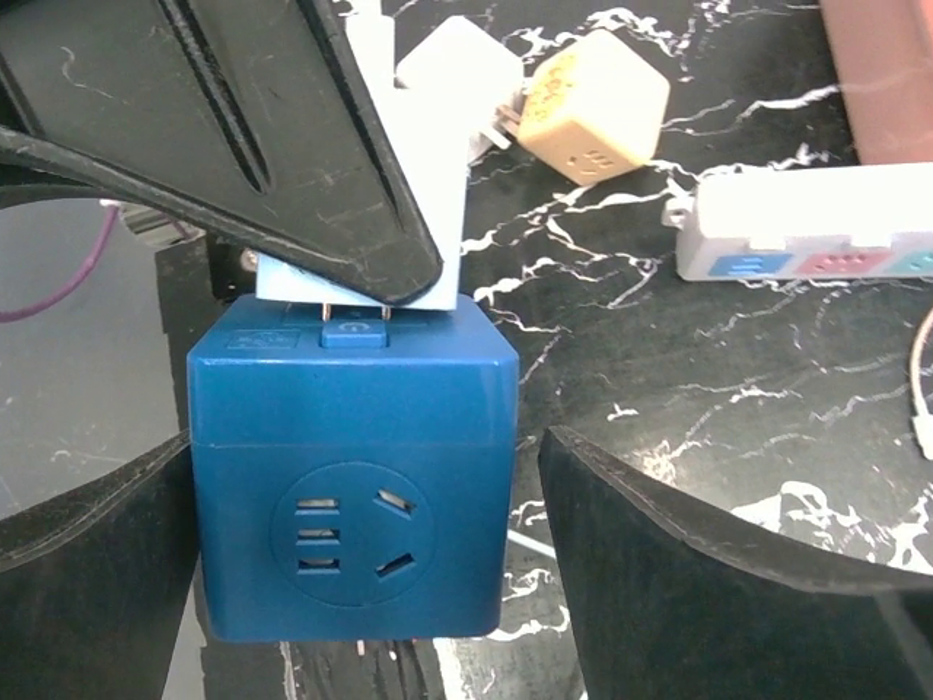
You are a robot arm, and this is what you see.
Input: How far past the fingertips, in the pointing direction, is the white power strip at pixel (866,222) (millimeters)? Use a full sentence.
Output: The approach depth from the fingertips to the white power strip at pixel (866,222) is about 138 millimeters.
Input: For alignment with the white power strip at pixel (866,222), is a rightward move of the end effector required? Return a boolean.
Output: true
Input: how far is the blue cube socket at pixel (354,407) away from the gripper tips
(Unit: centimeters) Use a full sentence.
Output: The blue cube socket at pixel (354,407) is located 4.0 centimeters from the end effector's fingertips.
